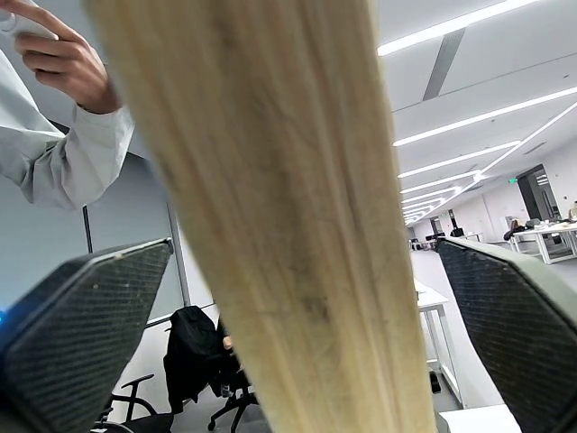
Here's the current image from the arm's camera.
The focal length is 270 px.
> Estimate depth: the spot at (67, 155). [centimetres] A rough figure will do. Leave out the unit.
45
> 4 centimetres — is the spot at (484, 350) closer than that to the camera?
No.
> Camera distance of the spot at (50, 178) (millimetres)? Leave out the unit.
500
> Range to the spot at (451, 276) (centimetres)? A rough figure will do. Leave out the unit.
9
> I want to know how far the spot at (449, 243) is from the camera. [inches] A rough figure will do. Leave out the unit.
4
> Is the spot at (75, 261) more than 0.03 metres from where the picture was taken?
Yes.
